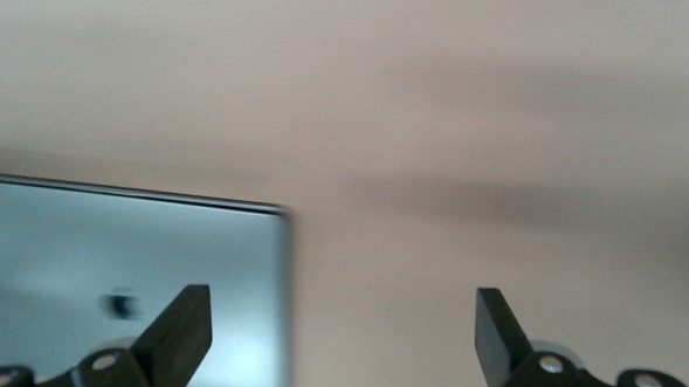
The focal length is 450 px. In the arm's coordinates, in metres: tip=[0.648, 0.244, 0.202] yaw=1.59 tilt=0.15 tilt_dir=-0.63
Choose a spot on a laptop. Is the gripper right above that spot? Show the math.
Laptop: pixel (97, 258)
Going straight down, the gripper lands at: (384, 149)
Error right in the picture ≈ -0.256 m
Error up in the picture ≈ -0.104 m
Picture right, in the arm's axes = (cos(yaw), sin(yaw)) = (cos(1.59), sin(1.59)) = (-0.019, 1.000)
Picture up, in the arm's axes = (-sin(yaw), cos(yaw)) = (-1.000, -0.019)
Move = error right × picture right + error up × picture up = -0.256 × (-0.019, 1.000) + (-0.104) × (-1.000, -0.019) = (0.109, -0.254) m
Goal = tip + move = (0.648, 0.244) + (0.109, -0.254) = (0.757, -0.010) m
Length of the move = √(0.109² + (-0.254)²) = 0.276 m
Lined up (within 0.02 m)? 0.276 ≥ 0.02, so no
